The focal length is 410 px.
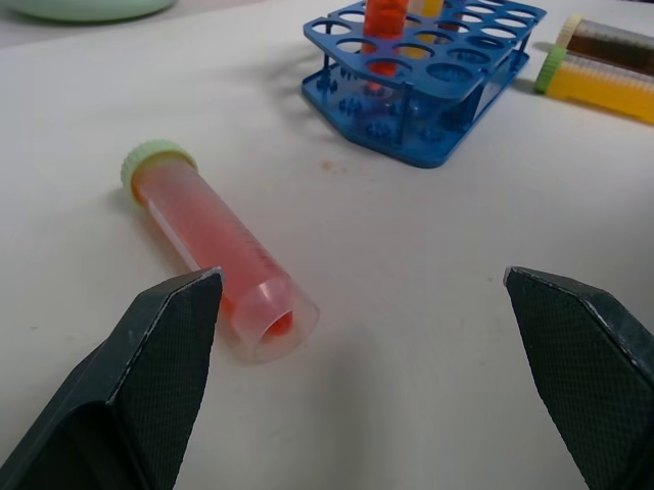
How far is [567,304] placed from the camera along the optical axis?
0.248 ft

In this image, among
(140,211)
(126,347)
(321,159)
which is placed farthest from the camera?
(321,159)

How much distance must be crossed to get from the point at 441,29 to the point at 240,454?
30.0cm

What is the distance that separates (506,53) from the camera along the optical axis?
270mm

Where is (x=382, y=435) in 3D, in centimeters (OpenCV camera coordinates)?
(1.8, 5.9, 12.5)

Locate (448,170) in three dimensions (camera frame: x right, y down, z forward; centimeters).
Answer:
(7.4, -4.5, 24.3)

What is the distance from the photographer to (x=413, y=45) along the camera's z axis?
0.879 feet

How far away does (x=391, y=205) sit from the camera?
0.21 metres

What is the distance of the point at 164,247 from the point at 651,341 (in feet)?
0.55

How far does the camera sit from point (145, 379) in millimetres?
63

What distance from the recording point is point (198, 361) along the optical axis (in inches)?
3.34

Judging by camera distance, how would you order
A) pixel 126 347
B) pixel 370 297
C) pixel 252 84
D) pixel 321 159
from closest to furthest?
pixel 126 347 < pixel 370 297 < pixel 321 159 < pixel 252 84

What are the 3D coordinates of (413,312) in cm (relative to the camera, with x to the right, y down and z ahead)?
(3.5, 2.7, 16.1)

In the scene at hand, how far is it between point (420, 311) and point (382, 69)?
15.8 cm

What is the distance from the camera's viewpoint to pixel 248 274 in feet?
0.48

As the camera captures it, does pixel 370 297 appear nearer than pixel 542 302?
No

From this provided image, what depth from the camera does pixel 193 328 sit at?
82 millimetres

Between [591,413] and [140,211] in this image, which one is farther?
[140,211]

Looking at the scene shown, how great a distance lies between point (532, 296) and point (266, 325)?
0.09m

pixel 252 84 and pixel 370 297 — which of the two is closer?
pixel 370 297

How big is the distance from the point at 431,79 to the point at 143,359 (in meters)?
0.22

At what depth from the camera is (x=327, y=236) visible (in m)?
0.19

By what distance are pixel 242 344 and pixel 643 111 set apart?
342 mm
